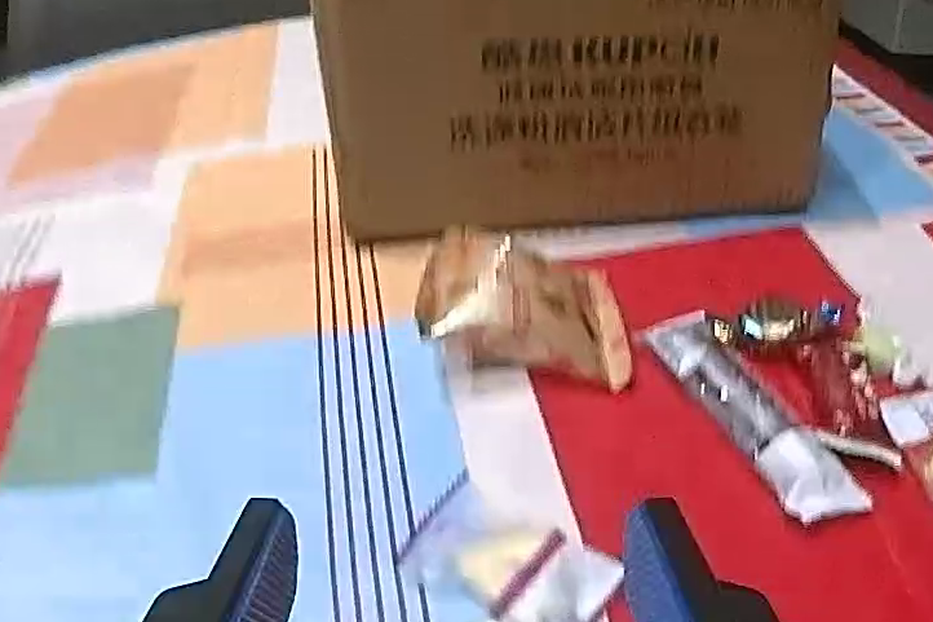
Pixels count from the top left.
With the brown cardboard box @ (609,44) in the right hand and the tan packet @ (516,307) in the left, each pinched across its width, which hand has the smaller gap between its fingers, right arm or left arm?
Left arm.
Which would you need a smaller bag to carry, the brown cardboard box @ (609,44) or the tan packet @ (516,307)?
The tan packet.
